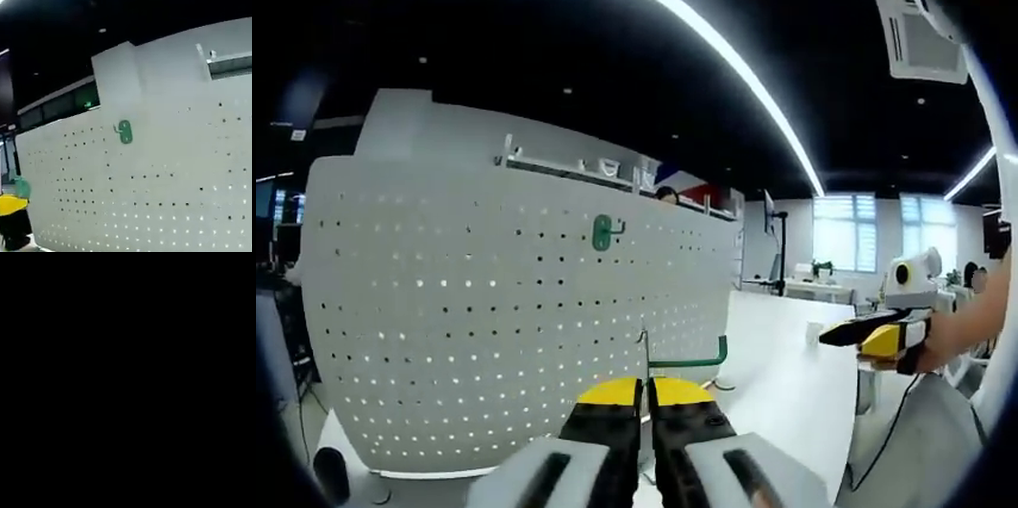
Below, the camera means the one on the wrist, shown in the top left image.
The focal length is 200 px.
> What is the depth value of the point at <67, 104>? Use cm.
424.3
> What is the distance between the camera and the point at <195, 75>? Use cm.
275.7
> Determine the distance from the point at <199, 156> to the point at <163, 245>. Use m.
0.178
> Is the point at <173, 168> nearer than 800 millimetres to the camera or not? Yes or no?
Yes.
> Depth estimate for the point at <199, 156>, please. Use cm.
32.0
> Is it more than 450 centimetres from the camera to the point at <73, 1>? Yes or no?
No.
